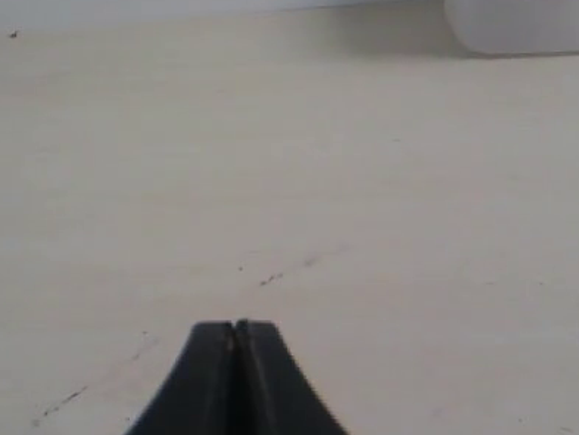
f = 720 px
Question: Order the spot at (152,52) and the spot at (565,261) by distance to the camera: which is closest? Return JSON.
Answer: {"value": "spot at (565,261)"}

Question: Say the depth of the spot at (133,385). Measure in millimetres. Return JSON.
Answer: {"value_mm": 336}

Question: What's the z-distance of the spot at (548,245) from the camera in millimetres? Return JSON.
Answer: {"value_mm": 395}

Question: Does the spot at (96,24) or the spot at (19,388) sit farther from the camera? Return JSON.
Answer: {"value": "spot at (96,24)"}

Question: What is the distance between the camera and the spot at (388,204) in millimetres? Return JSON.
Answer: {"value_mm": 431}

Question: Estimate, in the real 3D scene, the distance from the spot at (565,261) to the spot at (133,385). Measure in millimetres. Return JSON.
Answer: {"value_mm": 224}

